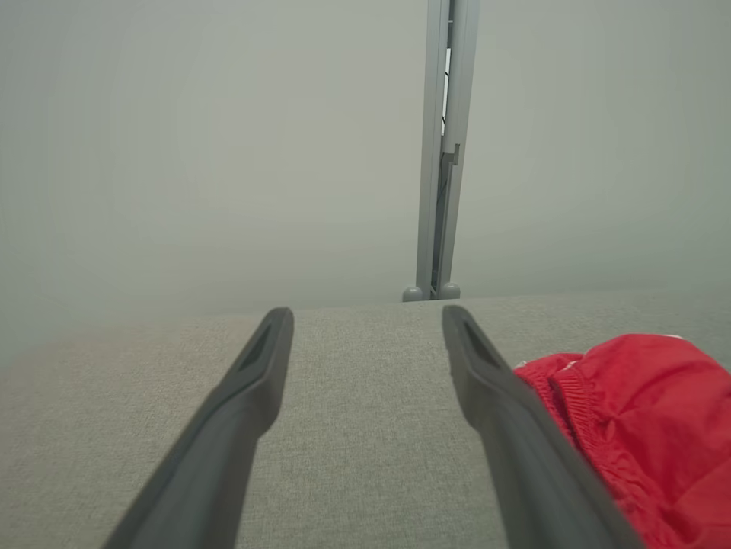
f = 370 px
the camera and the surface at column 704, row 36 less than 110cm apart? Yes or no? yes
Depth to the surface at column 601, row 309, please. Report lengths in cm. 41.2cm
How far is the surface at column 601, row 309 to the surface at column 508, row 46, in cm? 42.3cm
